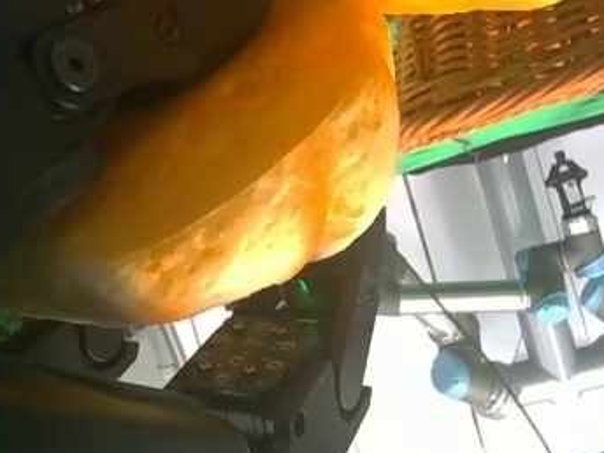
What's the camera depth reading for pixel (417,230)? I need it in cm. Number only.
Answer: 212
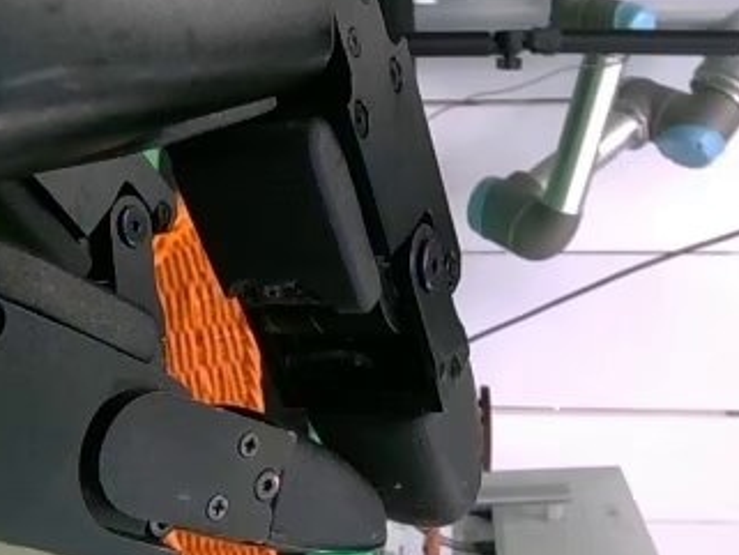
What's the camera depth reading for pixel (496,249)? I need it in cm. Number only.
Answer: 227
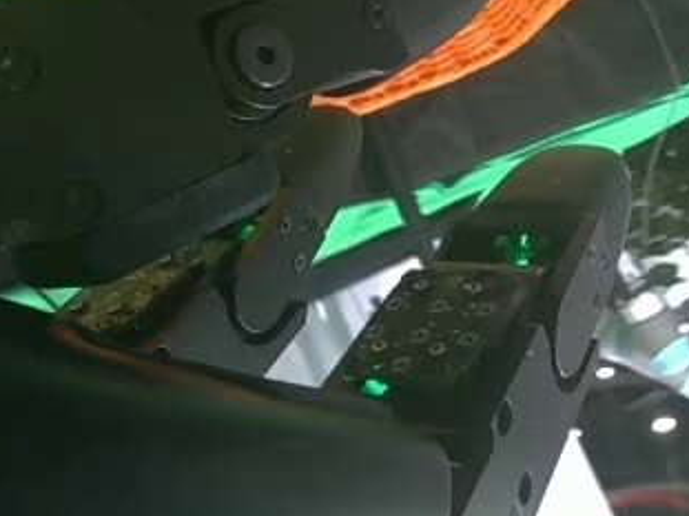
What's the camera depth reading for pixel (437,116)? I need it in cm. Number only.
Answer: 105
